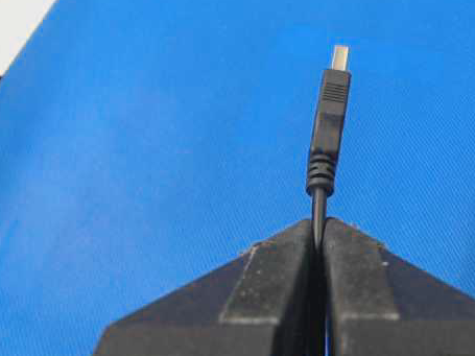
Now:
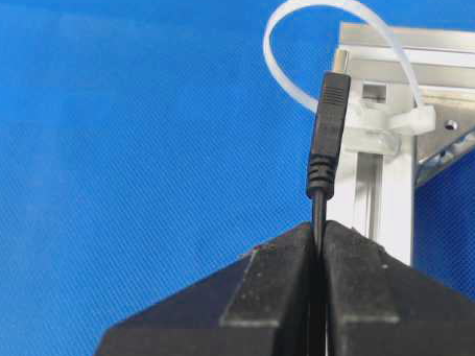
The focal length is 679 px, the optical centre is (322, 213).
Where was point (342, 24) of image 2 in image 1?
out of view
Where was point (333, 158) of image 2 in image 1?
moved
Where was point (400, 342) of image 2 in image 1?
on the gripper
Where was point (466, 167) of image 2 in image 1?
out of view
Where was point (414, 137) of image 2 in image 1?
out of view
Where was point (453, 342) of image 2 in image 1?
on the gripper
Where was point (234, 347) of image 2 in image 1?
on the gripper
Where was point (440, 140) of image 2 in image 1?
out of view
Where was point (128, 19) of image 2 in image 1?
out of view
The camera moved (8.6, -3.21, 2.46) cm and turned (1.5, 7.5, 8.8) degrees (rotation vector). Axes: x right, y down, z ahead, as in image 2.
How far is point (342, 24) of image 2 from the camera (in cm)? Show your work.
Match in image 1: out of view, so can't triangulate
Estimated depth ≈ 23.6 cm
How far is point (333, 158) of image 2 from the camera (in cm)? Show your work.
Match in image 1: it moved, so can't triangulate
Estimated depth ≈ 16.2 cm
